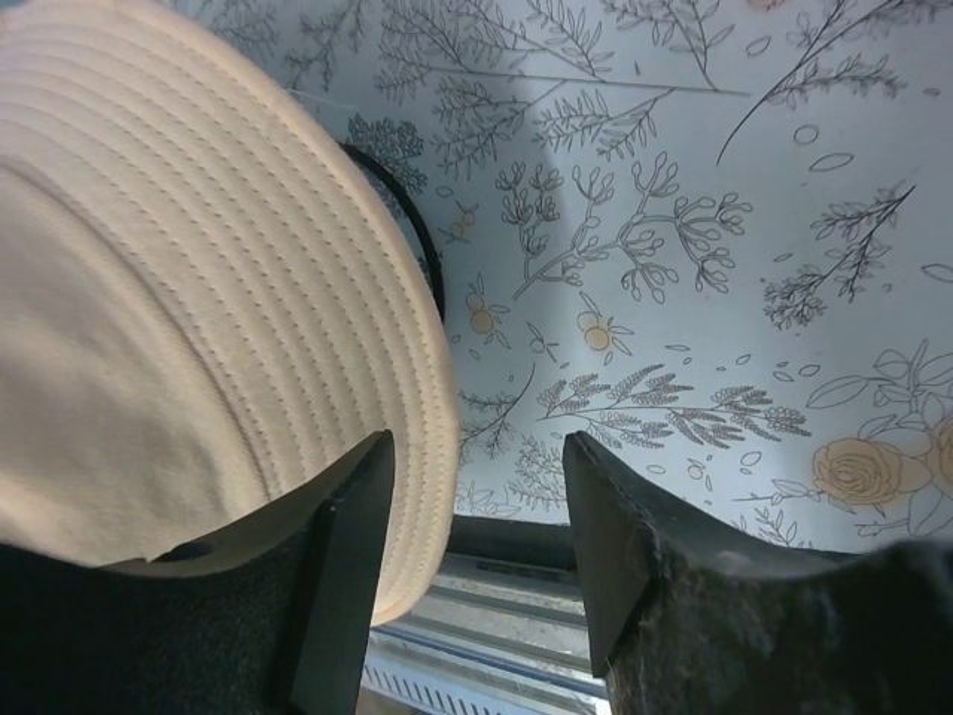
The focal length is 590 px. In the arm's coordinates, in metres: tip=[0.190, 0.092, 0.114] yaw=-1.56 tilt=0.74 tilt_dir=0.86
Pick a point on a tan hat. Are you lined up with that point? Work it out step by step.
Tan hat: pixel (219, 313)
Where the gripper would land if lowered straight down: (637, 321)
Offset right in the picture ≈ -0.062 m
Offset up in the picture ≈ 0.030 m
Picture right, in the arm's axes = (cos(yaw), sin(yaw)) = (cos(-1.56), sin(-1.56)) = (0.011, -1.000)
Picture up, in the arm's axes = (-sin(yaw), cos(yaw)) = (1.000, 0.011)
Move = offset right × picture right + offset up × picture up = -0.062 × (0.011, -1.000) + 0.030 × (1.000, 0.011) = (0.029, 0.062) m
Goal = tip + move = (0.190, 0.092) + (0.029, 0.062) = (0.219, 0.154) m
Distance to move = √(0.029² + 0.062²) = 0.068 m
Lined up (within 0.02 m)? 0.068 ≥ 0.02, so no
